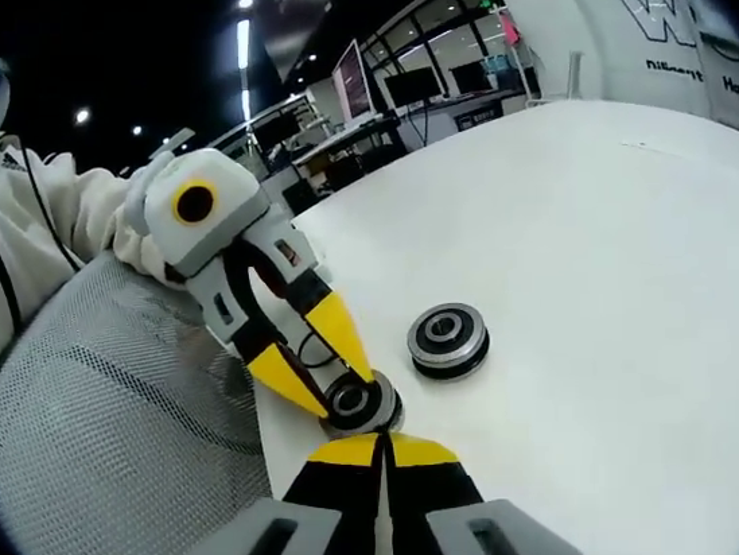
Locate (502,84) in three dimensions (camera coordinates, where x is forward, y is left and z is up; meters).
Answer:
(1.936, -1.173, 1.774)

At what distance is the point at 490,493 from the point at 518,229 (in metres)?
0.20

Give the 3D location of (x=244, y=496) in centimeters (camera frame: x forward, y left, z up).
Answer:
(13.9, 8.8, -14.8)

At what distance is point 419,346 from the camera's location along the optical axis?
0.472 feet

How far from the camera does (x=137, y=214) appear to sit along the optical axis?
0.440ft

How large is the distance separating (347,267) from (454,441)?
211mm

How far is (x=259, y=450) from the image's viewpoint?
0.19 m

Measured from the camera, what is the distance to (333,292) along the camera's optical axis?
0.15 m

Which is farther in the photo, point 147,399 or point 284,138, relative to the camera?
point 284,138

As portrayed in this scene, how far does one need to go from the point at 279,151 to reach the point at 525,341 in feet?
13.86

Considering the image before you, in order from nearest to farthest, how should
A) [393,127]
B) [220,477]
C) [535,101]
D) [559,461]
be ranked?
1. [559,461]
2. [220,477]
3. [393,127]
4. [535,101]

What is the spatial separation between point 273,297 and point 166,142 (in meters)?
5.40

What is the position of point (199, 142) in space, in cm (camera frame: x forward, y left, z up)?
(440.3, 327.9, 270.3)

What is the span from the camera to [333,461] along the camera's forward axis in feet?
0.27

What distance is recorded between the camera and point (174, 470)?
0.12 meters

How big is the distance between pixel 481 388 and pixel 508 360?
0.070 ft

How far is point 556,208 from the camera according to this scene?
8.64 inches

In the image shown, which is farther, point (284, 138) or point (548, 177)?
point (284, 138)

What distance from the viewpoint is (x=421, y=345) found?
14.4 cm

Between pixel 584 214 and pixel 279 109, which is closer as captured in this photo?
pixel 584 214

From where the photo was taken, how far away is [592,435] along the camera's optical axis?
7.8cm

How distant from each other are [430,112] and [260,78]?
3.53m

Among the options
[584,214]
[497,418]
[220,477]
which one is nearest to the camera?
[497,418]
